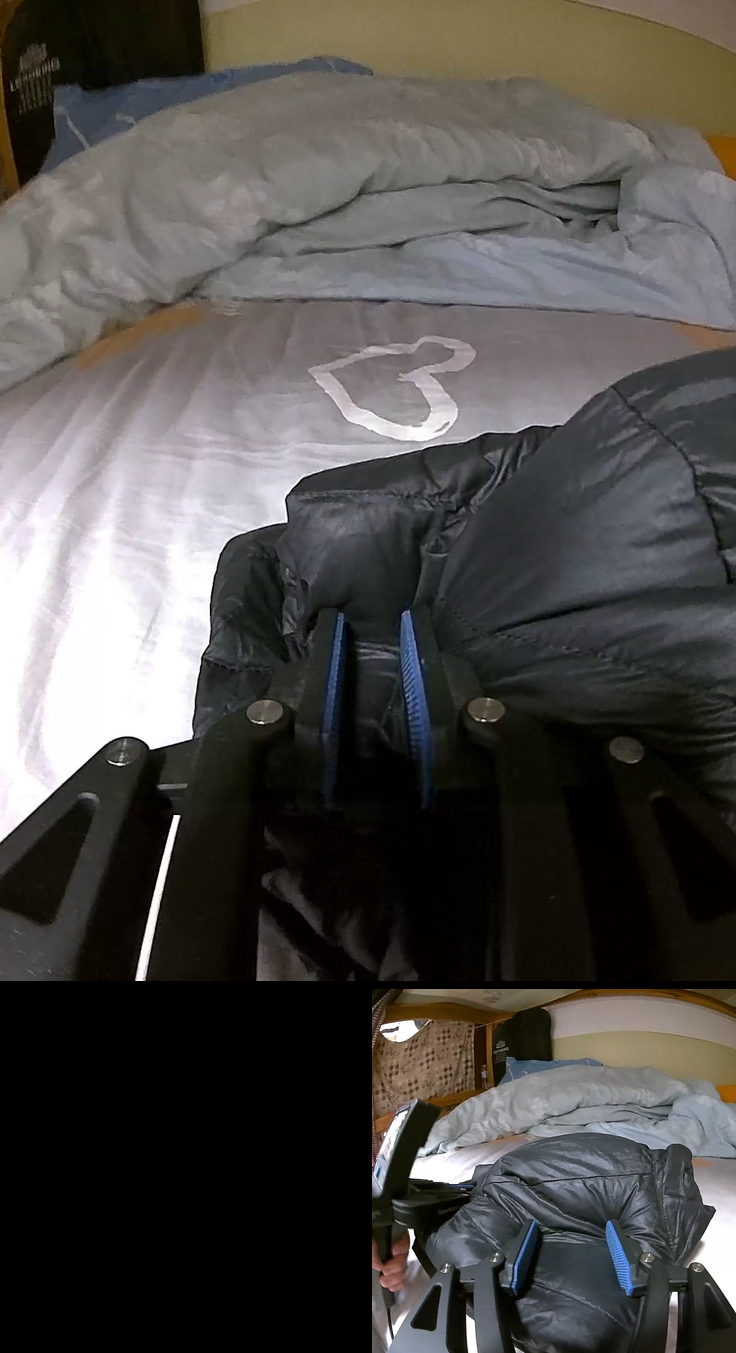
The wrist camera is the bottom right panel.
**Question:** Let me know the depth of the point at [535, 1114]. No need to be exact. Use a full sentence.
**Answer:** Along the camera's viewing axis, the point at [535, 1114] is 617 mm out.

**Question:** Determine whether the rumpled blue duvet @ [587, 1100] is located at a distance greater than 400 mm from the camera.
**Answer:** Yes.

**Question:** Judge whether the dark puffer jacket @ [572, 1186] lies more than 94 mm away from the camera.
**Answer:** Yes.

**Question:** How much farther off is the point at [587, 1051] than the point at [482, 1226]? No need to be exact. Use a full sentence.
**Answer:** The additional distance from the camera to the point at [587, 1051], beyond the point at [482, 1226], is 742 mm.

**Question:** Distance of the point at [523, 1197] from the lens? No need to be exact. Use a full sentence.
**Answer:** From where the picture was taken, the point at [523, 1197] is about 136 mm away.

